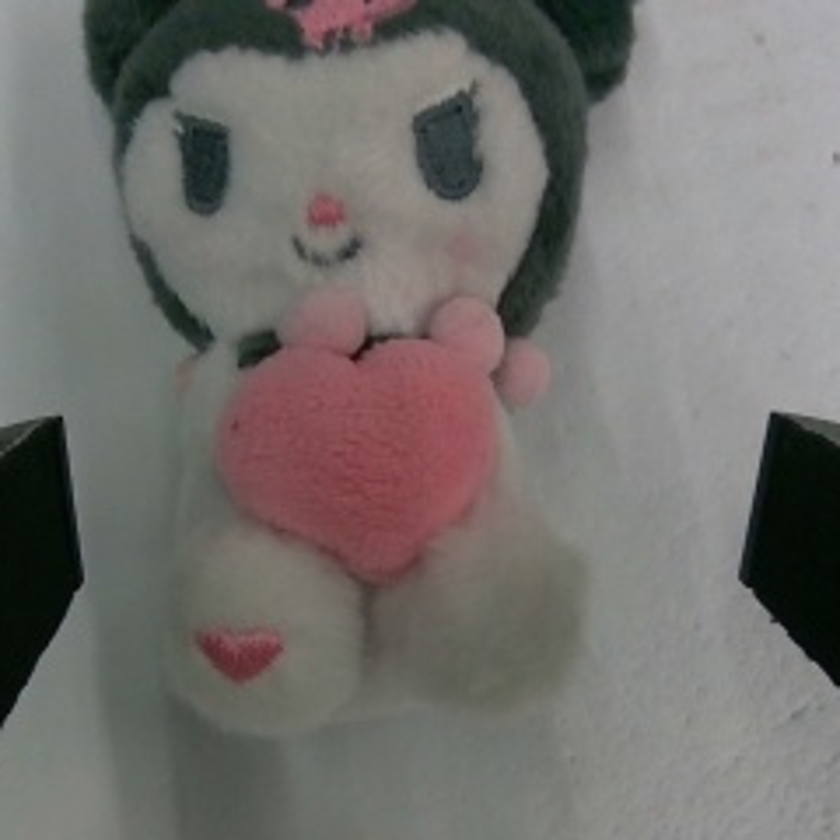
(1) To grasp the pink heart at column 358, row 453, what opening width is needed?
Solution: ~26 mm
